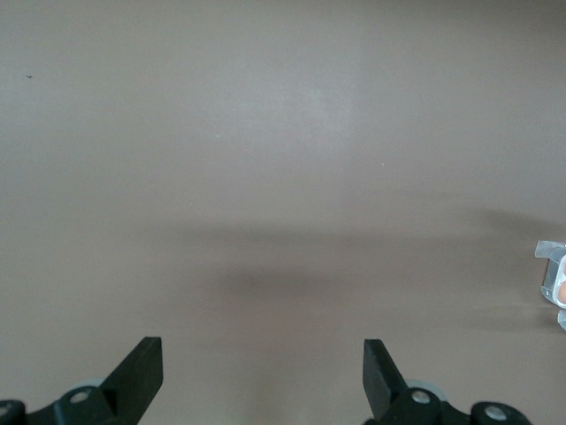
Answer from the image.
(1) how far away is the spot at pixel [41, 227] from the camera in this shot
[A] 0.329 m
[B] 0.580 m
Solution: B
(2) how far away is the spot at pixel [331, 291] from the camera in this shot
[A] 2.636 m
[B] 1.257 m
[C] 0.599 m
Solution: C
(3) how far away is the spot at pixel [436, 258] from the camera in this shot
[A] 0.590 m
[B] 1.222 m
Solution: A
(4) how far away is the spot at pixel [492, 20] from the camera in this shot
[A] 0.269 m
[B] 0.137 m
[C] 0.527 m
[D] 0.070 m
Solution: C
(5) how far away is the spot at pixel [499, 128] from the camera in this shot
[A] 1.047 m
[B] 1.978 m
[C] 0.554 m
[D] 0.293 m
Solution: C
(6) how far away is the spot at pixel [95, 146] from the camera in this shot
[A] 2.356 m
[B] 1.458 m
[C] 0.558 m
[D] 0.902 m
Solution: C
